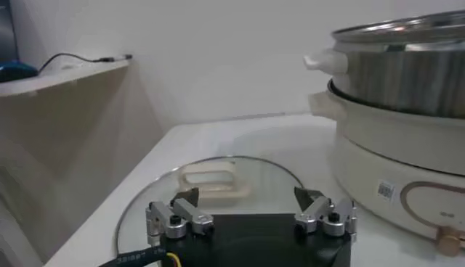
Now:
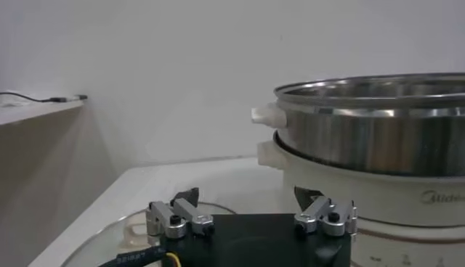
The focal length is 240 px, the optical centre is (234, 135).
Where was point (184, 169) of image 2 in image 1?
[227, 126]
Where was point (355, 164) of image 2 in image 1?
[431, 108]
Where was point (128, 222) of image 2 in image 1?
[181, 172]
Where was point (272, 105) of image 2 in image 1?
[329, 50]
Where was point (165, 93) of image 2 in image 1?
[206, 49]
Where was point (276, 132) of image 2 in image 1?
[331, 81]
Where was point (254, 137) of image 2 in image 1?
[298, 94]
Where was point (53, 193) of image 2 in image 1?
[109, 148]
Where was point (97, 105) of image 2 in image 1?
[142, 64]
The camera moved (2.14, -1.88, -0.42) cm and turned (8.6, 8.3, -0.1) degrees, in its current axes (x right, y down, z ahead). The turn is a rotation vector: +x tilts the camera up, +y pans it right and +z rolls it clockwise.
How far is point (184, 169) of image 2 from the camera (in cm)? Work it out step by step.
In image 1: (227, 126)
Lens distortion: small
Corrected for the turn = (227, 126) rotated by (-8.6, -8.3, 0.1) degrees = (192, 162)
Shift in x = 192 - 184 = 8 px, too small to triangulate
Depth by eye ~ 65.2 cm
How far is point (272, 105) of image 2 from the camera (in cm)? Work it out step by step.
In image 1: (329, 50)
Lens distortion: small
Corrected for the turn = (329, 50) rotated by (-8.6, -8.3, 0.1) degrees = (288, 92)
Shift in x = 288 - 272 = 16 px
Pixels from centre = 288 - 234 = 54 px
Depth = (focal length * move right - pixels from centre * move ahead) / shift = (240 * 2.14 - 54 * (-0.42)) / 16 = (513.6 - (-22.68)) / 16 = 536.28 / 16 = 33.5 cm
